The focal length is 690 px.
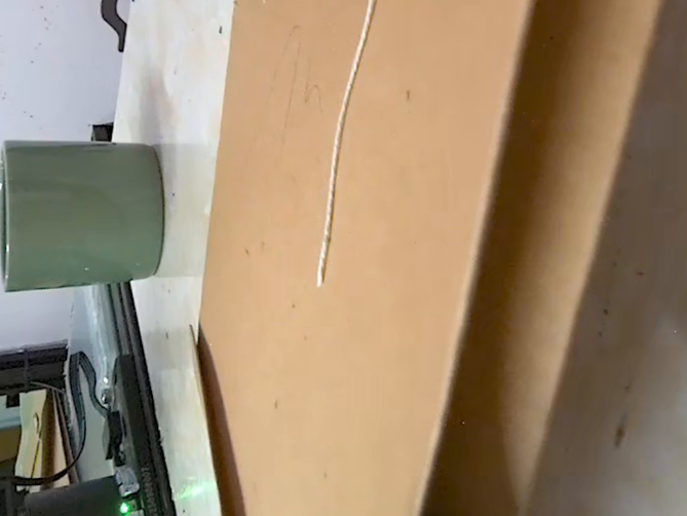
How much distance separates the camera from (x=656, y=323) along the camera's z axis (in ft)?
0.374

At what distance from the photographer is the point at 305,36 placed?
199mm

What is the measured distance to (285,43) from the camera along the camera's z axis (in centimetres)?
21.3

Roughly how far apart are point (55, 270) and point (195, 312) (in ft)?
0.303

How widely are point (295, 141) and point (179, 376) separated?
0.214 m

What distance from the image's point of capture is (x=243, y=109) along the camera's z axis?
0.845 feet

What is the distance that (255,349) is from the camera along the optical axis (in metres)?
0.253

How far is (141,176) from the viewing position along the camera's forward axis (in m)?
0.402

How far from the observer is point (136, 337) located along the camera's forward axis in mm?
488

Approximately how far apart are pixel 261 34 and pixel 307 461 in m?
0.131

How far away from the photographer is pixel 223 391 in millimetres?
291

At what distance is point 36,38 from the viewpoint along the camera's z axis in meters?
0.547

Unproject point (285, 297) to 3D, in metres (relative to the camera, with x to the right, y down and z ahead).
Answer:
(-0.018, 0.010, 0.222)

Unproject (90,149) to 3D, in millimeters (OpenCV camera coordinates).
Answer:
(-143, -60, 401)

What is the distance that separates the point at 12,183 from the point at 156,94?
92mm

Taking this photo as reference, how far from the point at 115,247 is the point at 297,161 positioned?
22.5cm

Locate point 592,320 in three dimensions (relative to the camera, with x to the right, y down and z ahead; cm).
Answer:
(4.6, 1.0, 12.6)
